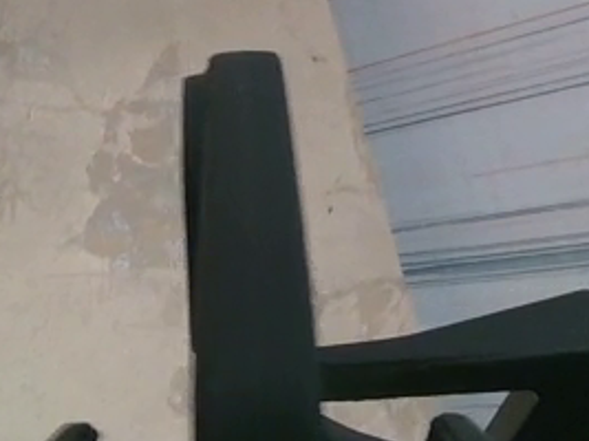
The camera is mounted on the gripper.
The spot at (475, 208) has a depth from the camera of 0.596 m.
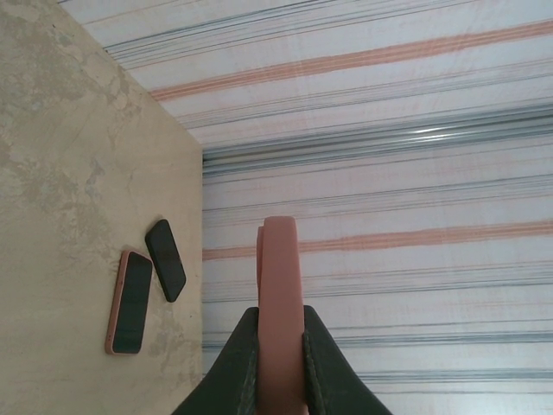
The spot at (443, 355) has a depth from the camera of 0.723 m.
